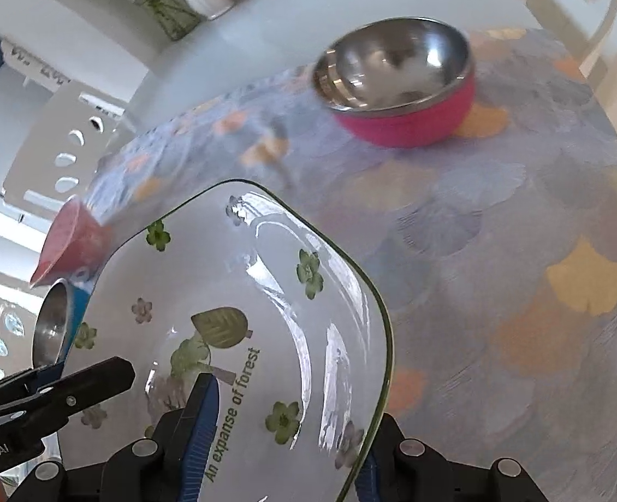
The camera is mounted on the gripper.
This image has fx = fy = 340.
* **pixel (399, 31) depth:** 22.2 centimeters.
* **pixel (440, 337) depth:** 19.8 centimeters.
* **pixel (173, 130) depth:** 44.2 centimeters.
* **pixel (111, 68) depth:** 68.7 centimeters.
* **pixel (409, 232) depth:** 23.0 centimeters.
